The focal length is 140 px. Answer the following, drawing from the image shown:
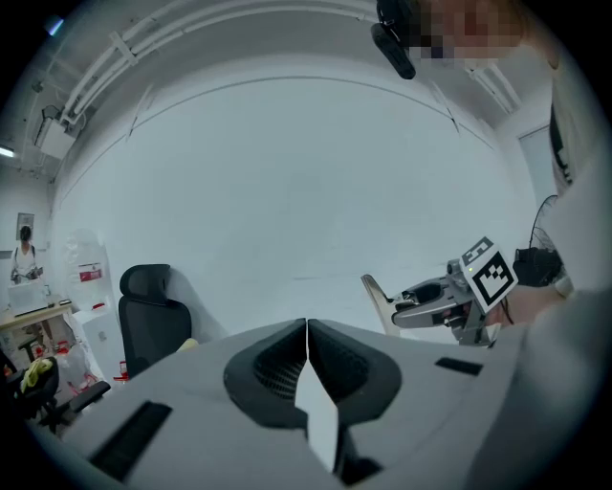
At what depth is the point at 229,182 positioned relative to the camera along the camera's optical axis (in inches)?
21.23

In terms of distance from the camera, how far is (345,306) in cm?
56.4

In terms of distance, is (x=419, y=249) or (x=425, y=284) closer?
(x=425, y=284)

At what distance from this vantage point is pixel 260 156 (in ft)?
1.784

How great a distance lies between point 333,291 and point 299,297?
137mm

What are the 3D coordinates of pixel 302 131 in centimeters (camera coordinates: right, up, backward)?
(-1.8, 51.1, -55.0)

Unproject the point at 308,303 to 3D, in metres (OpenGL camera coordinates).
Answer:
(0.007, -0.237, -0.560)

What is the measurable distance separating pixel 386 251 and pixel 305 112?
75.1cm

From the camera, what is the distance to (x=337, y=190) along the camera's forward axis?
1.847ft

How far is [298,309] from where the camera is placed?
21.96 inches

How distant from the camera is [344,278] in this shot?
566mm

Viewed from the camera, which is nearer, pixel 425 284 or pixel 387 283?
pixel 425 284

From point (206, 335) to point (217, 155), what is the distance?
0.838 meters

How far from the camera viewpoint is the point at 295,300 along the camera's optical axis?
0.558m

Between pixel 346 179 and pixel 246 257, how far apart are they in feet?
1.718

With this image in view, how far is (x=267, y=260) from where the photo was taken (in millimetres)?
554

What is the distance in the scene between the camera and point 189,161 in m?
0.524

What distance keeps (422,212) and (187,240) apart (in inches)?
43.19

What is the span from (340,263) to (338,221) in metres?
0.169

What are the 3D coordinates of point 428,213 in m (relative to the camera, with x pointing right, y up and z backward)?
(0.609, 0.157, -0.587)

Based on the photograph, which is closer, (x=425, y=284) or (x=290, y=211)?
(x=425, y=284)
